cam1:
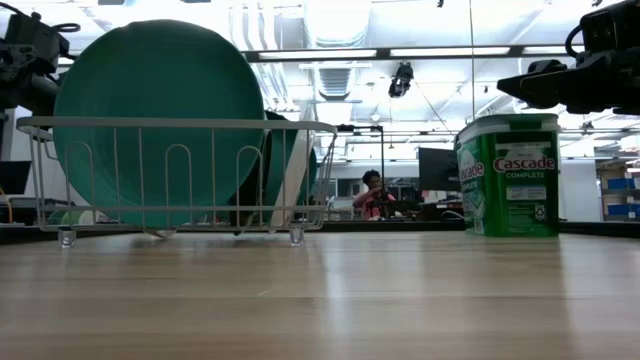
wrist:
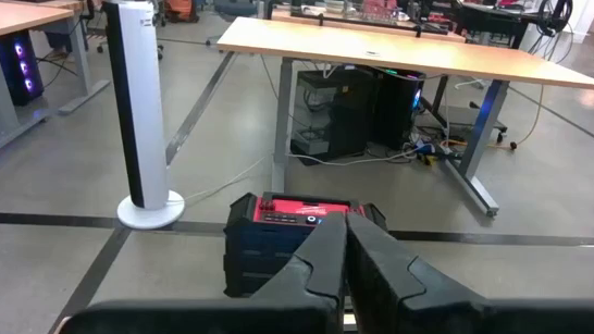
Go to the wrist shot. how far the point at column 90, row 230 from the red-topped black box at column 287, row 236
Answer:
1.0 metres.
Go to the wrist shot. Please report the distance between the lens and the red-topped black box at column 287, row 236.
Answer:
1.1 metres.
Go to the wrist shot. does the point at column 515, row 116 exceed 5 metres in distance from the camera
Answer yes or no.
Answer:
No.
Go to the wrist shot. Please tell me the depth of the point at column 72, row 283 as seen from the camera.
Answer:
1.3 metres.
